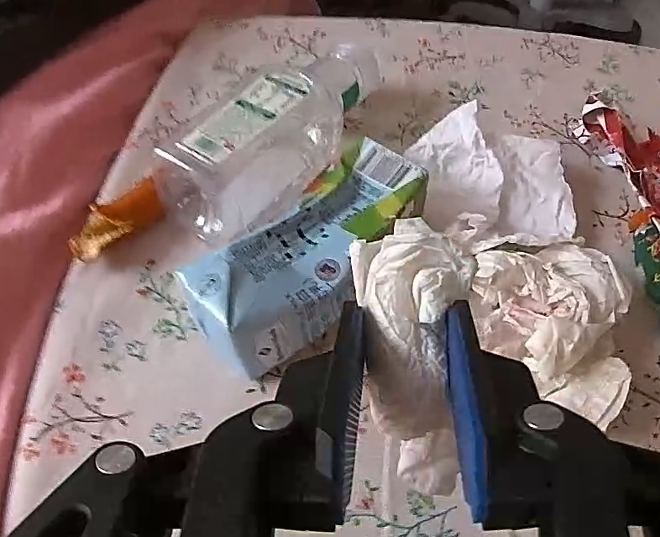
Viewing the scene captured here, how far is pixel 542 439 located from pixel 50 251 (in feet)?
0.866

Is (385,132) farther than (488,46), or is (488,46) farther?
(488,46)

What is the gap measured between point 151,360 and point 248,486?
7.03 inches

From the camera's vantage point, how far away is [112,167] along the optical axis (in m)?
0.305

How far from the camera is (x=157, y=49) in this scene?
1.228 feet

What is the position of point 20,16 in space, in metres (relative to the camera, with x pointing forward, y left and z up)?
(0.296, 0.234, 0.169)

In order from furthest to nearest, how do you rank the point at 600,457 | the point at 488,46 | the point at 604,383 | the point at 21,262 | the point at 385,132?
the point at 488,46 > the point at 385,132 > the point at 21,262 > the point at 604,383 > the point at 600,457

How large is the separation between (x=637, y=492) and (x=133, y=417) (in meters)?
0.204

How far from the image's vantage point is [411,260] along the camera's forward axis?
0.413 feet

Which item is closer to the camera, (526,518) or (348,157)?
(526,518)

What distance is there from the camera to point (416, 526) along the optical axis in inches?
7.37

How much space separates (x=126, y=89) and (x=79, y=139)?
2.36 inches

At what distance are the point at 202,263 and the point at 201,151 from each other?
58 millimetres

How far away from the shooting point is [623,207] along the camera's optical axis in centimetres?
28.6

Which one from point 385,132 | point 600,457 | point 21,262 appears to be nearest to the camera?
point 600,457

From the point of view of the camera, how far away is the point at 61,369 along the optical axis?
22.3cm

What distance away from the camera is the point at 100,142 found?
30.7 centimetres

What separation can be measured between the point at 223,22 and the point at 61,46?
14.9 centimetres

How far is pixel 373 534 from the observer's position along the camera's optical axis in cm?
18.6

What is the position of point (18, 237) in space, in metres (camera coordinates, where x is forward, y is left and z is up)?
(0.247, 0.171, 0.010)

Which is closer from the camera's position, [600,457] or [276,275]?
[600,457]

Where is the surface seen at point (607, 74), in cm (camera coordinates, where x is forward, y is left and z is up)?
(37.2, -23.5, 16.1)

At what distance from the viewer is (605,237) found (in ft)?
0.896
